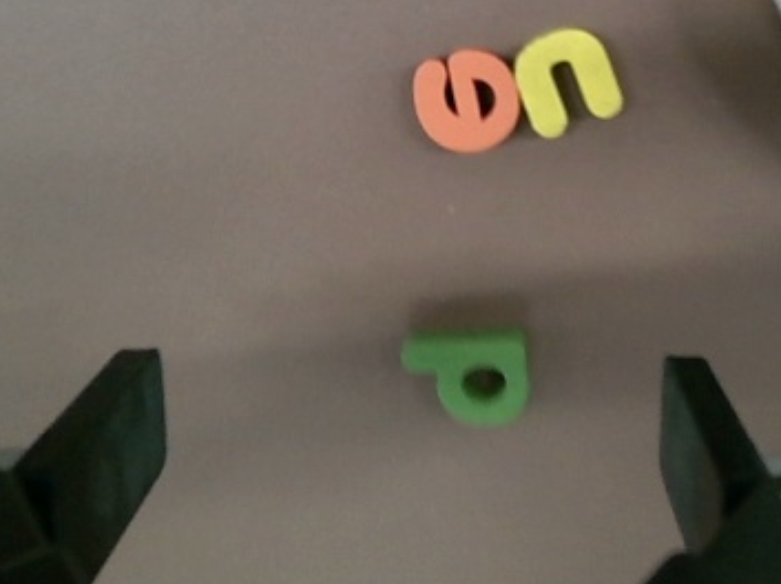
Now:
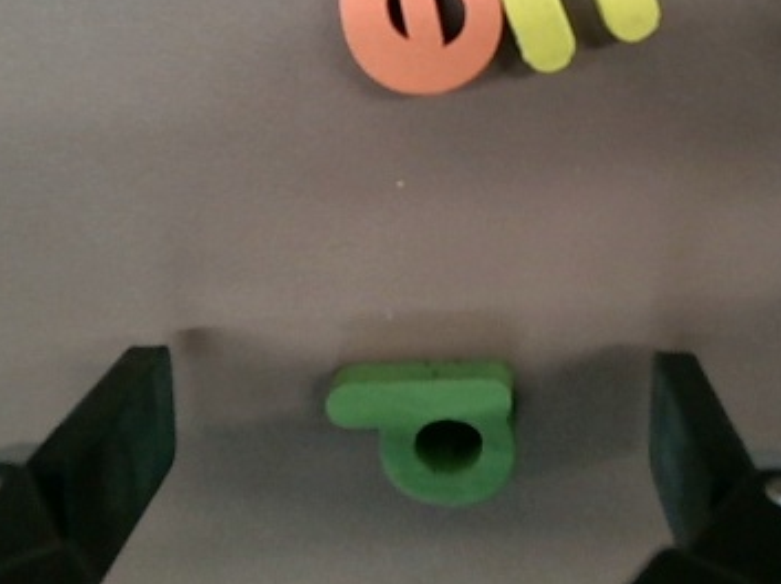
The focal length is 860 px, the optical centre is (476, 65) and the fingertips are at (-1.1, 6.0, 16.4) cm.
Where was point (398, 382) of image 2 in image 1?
[449, 341]
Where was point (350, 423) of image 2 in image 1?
[417, 370]
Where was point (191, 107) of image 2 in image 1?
[313, 160]
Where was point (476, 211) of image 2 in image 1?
[502, 227]
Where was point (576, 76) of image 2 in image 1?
[567, 138]
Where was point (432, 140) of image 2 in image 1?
[473, 180]
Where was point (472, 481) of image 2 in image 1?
[500, 409]
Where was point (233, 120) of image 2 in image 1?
[341, 168]
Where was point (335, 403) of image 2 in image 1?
[406, 356]
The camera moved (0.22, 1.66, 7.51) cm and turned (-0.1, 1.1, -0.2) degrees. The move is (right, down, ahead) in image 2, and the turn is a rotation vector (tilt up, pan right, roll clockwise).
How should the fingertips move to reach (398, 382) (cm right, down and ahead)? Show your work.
Match in image 1: (449, 341)
Lens distortion: small
With the camera's turn undone = (449, 341) rotated by (0.1, -1.1, 0.2) degrees = (432, 339)
Disparity in y = 339 − 382 = -43 px
Pixels from centre = 339 − 65 = 274 px
Depth = (focal length × move down − pixels from centre × move ahead) ÷ disparity = (860 × 1.66 − 274 × 7.51) ÷ (-43) = (1427.6 − 2057.74) ÷ (-43) = -630.14 ÷ (-43) = 14.7 cm
Right of the camera = (x − centre x) × depth ÷ focal length = (398 − 476) × 14.7 ÷ 860 = -1.3 cm
Down from the camera = (y − centre y) × depth ÷ focal length = (382 − 65) × 14.7 ÷ 860 = 5.4 cm
Offset = (right, down, depth) − fingertips = (-1.3, 5.4, 14.7) − (-1.1, 6.0, 16.4) = (-0.2, -0.6, -1.7) cm
If I closed now, would that point be between the fingertips? yes
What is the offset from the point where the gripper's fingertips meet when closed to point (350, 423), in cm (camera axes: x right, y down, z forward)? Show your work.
Match in image 1: (417, 370)
Lens distortion: small
With the camera's turn undone = (417, 370) rotated by (0.1, -1.1, 0.2) degrees = (399, 369)
Disparity in y = 369 − 423 = -54 px
Pixels from centre = 369 − 65 = 304 px
Depth = (focal length × move down − pixels from centre × move ahead) ÷ disparity = (860 × 1.66 − 304 × 7.51) ÷ (-54) = (1427.6 − 2283.04) ÷ (-54) = -855.44 ÷ (-54) = 15.8 cm
Right of the camera = (x − centre x) × depth ÷ focal length = (350 − 476) × 15.8 ÷ 860 = -2.3 cm
Down from the camera = (y − centre y) × depth ÷ focal length = (423 − 65) × 15.8 ÷ 860 = 6.6 cm
Offset = (right, down, depth) − fingertips = (-2.3, 6.6, 15.8) − (-1.1, 6.0, 16.4) = (-1.2, 0.6, -0.6) cm
If I closed now, would that point be between the fingertips? yes
